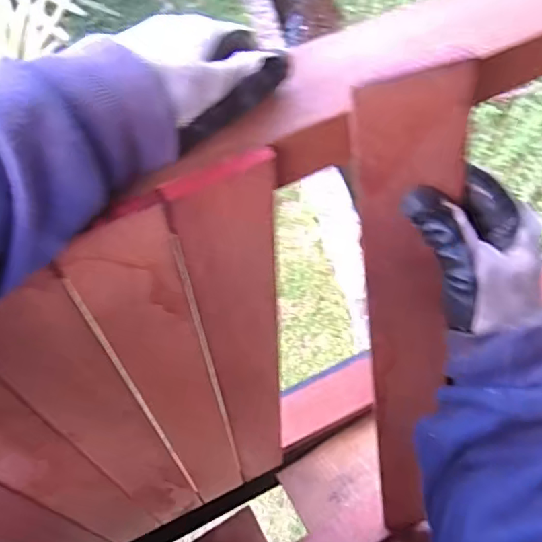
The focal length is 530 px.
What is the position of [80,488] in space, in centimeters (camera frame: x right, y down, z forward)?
(-19.9, 22.6, 52.8)

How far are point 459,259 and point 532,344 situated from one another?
0.070m

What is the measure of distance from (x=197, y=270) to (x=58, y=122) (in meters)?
0.136

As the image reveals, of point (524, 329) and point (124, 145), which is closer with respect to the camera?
point (124, 145)

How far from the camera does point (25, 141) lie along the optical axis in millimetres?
224

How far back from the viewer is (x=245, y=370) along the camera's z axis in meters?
0.496

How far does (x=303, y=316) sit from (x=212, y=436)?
31.4cm

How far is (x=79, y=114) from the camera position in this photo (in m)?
0.237

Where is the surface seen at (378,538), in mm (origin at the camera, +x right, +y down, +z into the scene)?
(144, 366, 720)

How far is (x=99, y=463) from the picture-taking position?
509mm

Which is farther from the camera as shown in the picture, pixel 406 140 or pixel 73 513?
pixel 73 513

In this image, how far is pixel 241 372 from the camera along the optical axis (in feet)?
1.624

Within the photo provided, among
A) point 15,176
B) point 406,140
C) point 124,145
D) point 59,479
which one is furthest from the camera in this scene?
point 59,479

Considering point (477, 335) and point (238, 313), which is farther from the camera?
point (238, 313)

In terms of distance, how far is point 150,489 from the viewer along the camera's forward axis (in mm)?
629

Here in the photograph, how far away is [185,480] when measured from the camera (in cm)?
66.7

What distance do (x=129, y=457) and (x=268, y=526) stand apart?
43.0cm

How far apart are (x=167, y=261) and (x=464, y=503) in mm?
243

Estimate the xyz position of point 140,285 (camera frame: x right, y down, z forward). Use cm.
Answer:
(-8.2, 1.0, 32.7)

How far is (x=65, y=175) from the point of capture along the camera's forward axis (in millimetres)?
238

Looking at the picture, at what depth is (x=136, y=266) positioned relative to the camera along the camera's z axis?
0.315 m

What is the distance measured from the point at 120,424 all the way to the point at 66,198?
0.287 m

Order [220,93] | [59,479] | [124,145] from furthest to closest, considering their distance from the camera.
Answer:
[59,479] > [220,93] > [124,145]
